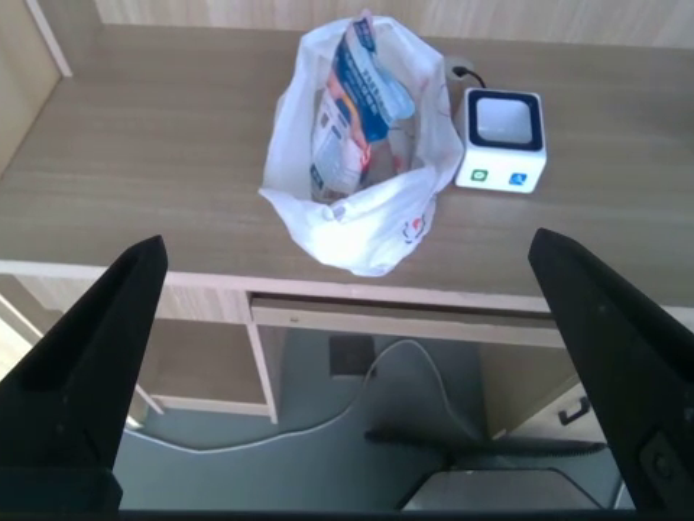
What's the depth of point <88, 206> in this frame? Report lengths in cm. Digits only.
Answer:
52.6
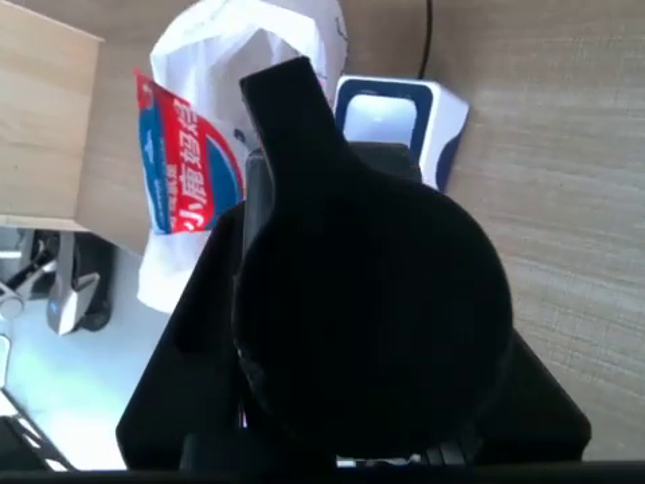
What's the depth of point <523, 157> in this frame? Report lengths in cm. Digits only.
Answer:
34.2
